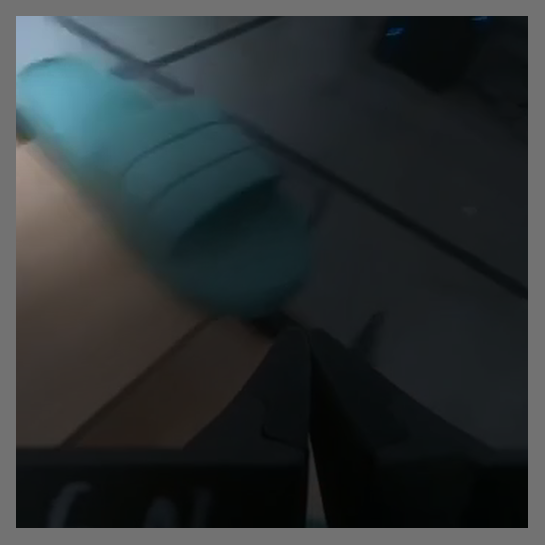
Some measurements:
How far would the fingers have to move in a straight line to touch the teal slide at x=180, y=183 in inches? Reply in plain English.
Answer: The fingertips are 7.1 in from the teal slide at x=180, y=183.
